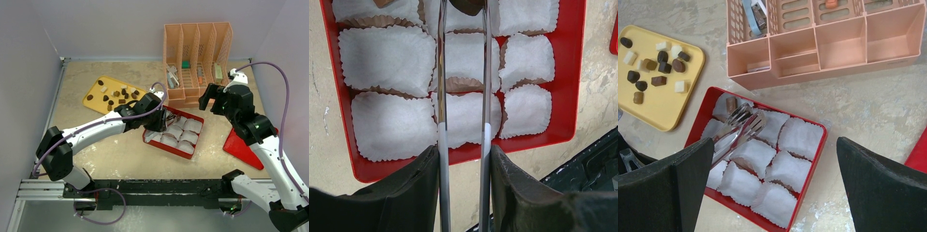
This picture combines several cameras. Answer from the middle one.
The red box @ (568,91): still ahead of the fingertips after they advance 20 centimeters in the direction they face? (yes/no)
No.
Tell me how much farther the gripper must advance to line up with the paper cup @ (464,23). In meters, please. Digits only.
0.16
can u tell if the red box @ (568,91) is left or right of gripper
right
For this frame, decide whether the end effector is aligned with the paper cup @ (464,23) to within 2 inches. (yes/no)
Yes.
